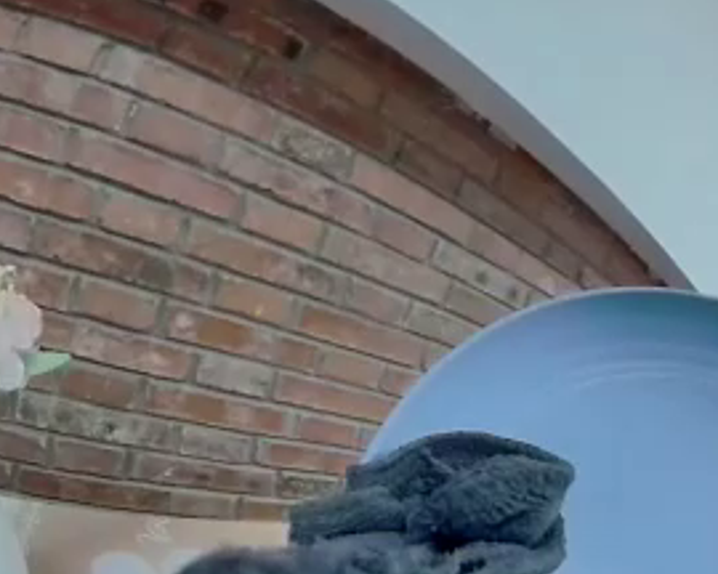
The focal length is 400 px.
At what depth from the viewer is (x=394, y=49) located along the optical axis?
1.969 feet

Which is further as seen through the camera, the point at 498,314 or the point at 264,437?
the point at 498,314

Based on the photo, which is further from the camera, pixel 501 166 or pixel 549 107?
pixel 501 166

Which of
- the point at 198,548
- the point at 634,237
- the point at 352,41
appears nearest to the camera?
the point at 198,548

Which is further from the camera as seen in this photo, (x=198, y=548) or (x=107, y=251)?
(x=107, y=251)

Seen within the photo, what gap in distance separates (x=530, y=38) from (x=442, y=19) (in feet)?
0.51

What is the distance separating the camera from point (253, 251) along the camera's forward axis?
0.63m

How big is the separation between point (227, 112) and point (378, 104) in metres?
0.23

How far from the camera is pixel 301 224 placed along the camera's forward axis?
0.65 m

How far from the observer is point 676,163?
2.383ft

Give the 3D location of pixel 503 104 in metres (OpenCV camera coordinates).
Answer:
(0.212, -0.294, 0.604)

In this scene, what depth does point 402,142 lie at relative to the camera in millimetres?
677

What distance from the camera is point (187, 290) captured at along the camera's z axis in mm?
605

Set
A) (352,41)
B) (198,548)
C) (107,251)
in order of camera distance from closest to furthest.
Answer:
(198,548) < (107,251) < (352,41)

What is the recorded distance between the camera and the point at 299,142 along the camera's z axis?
2.049 feet

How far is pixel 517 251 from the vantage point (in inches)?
31.12

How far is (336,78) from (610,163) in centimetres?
49.1

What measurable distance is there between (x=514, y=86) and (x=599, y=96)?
0.20 metres

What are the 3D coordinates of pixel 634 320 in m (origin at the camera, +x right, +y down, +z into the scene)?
(0.110, 0.009, 0.139)

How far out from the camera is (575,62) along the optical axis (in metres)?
0.60

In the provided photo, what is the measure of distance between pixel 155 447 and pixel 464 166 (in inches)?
27.95

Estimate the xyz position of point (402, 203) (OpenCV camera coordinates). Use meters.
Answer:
(0.071, -0.143, 0.695)

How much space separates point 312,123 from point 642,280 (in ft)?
3.04
